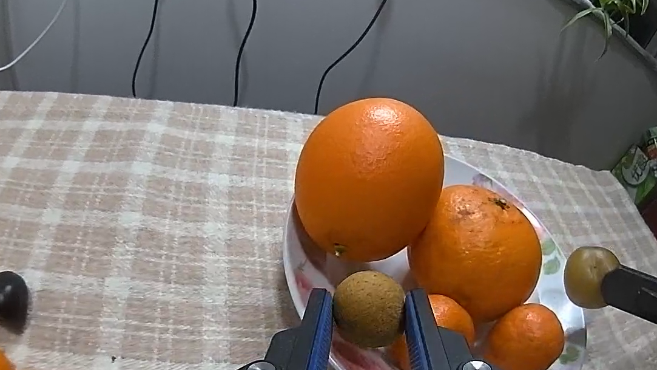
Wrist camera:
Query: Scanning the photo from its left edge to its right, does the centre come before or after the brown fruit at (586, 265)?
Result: before
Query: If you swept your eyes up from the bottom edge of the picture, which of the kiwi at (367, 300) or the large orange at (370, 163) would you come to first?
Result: the kiwi
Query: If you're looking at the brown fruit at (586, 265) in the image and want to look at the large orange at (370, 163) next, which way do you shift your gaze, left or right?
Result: left
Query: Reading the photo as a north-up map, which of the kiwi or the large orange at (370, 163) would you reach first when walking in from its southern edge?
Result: the kiwi
